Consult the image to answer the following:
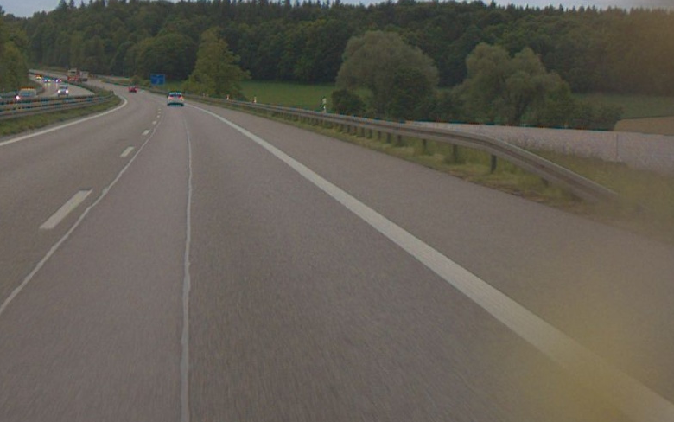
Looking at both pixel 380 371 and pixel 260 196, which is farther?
pixel 260 196

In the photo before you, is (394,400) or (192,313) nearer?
(394,400)

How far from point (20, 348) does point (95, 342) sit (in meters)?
0.48

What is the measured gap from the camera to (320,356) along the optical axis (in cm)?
820

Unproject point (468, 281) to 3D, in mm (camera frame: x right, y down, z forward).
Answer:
(1076, 545, 11656)

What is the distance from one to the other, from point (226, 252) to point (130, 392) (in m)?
6.22

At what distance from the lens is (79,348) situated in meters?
8.43

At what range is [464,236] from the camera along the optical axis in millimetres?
15295

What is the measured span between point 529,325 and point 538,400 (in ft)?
7.43

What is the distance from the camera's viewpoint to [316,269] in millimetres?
12230

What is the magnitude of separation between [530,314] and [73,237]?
607 cm

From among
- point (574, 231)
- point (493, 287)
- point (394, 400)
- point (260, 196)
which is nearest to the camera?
point (394, 400)

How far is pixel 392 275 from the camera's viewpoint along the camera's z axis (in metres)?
12.1

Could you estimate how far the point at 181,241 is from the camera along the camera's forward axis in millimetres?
14310

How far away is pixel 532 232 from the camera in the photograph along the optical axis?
15925mm

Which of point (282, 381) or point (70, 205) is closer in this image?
point (282, 381)

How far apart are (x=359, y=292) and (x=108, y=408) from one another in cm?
421

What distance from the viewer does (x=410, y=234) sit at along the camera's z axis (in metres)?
15.3

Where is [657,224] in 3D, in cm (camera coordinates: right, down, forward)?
(373, 14, 1670)

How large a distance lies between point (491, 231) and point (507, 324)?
650 cm

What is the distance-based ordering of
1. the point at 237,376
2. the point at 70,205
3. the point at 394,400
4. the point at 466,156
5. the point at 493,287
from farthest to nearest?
the point at 466,156 → the point at 70,205 → the point at 493,287 → the point at 237,376 → the point at 394,400

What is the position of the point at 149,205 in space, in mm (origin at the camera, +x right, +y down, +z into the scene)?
(-2511, -61, 18682)

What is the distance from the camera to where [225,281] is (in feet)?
37.3
